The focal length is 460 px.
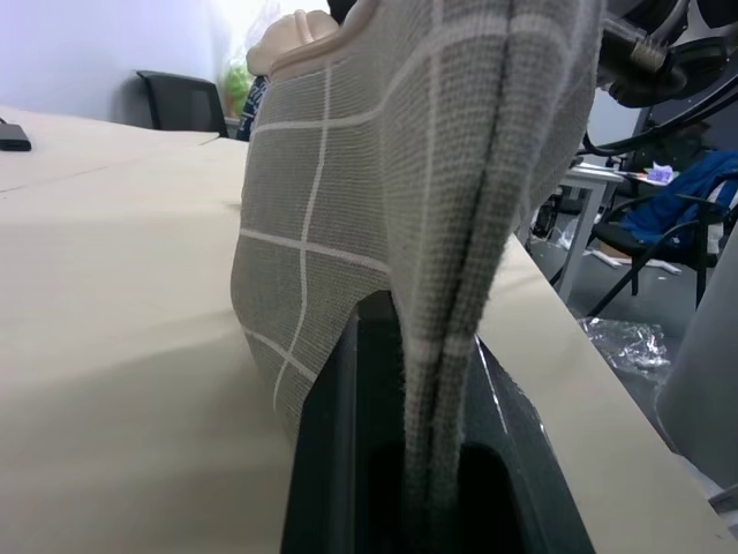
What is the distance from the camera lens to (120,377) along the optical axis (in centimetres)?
16.4

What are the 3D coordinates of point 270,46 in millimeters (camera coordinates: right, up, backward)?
(-201, 475, -925)

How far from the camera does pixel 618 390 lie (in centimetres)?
22.2

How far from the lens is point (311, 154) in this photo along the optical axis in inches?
5.07

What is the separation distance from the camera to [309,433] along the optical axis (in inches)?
2.47

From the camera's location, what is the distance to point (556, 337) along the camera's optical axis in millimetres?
266

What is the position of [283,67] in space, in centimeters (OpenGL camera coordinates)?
(-2.7, 6.8, -14.5)

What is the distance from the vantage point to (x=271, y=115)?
0.483ft

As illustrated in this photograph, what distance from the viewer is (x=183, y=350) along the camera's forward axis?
0.613 ft

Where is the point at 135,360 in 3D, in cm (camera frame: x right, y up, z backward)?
(-9.1, -3.2, -17.6)

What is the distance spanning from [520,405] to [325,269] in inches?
2.49

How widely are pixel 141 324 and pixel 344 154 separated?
135mm

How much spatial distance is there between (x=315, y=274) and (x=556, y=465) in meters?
0.075

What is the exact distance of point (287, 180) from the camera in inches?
5.37

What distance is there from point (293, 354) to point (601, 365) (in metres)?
0.188

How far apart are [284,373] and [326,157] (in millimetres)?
63

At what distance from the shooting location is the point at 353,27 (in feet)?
0.386
